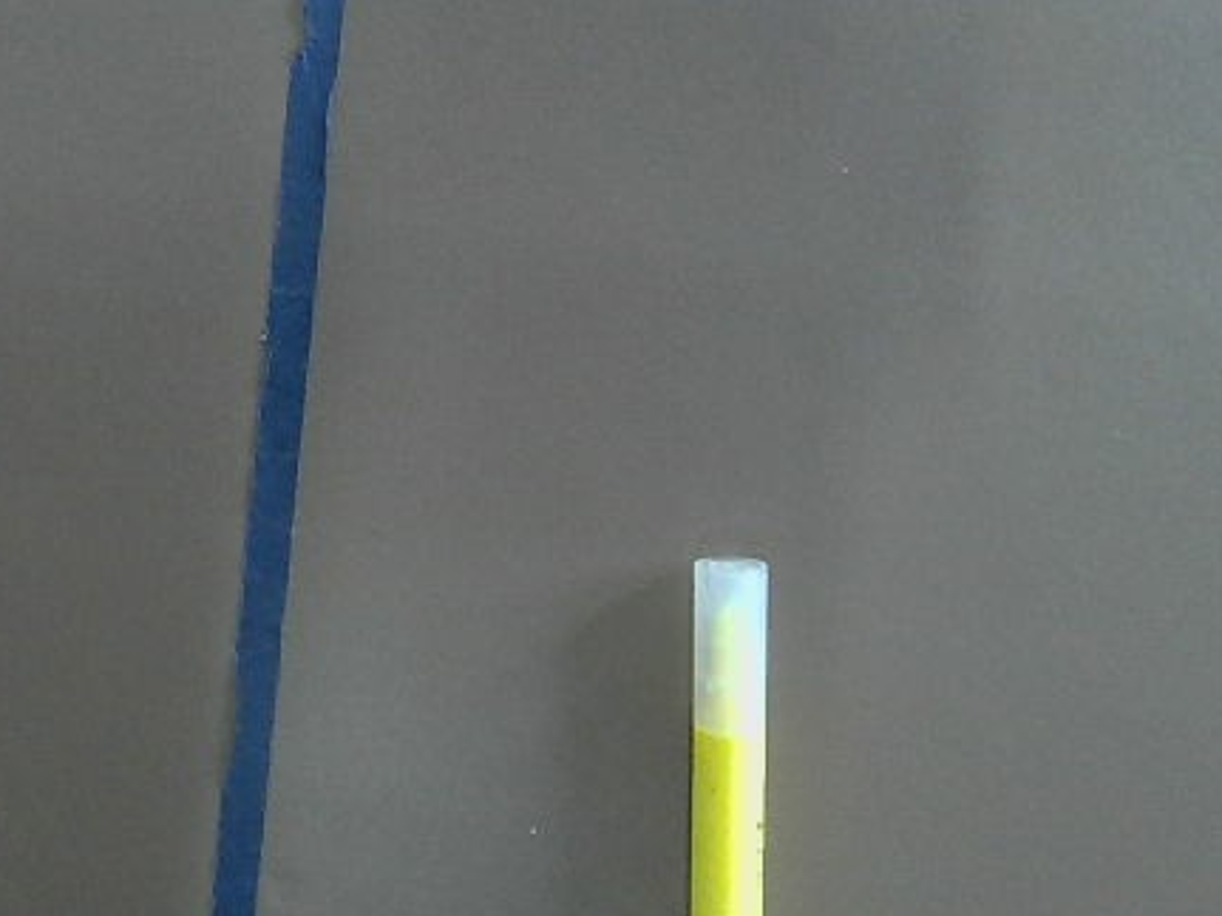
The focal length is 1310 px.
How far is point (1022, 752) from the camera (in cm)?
29.1
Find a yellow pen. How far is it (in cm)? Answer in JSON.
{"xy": [730, 585], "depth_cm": 27.9}
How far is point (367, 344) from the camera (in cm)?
28.4
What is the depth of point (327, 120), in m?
0.281
